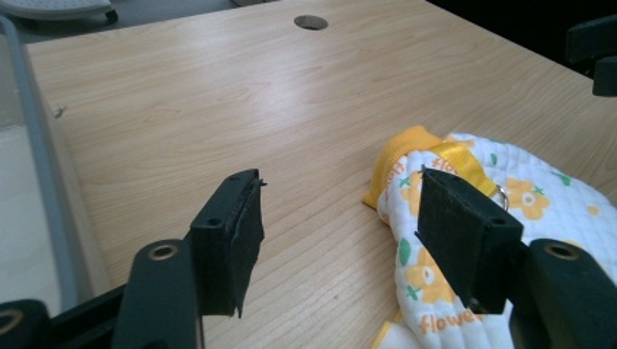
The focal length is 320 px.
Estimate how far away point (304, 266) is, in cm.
20.5
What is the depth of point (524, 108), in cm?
35.7
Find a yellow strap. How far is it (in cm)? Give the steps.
Position in the image: (453, 151)
Edge pixels: (441, 142), (496, 190)
Apparent size = sqrt((496 - 441)^2 + (190 - 142)^2) = 73 px
True size ≈ 4.6 cm
Depth = focal length * true size / apparent size = 320 * 4.6 / 73 = 20.2 cm
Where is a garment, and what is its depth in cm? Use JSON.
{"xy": [563, 213], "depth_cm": 20.1}
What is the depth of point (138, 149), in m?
0.258
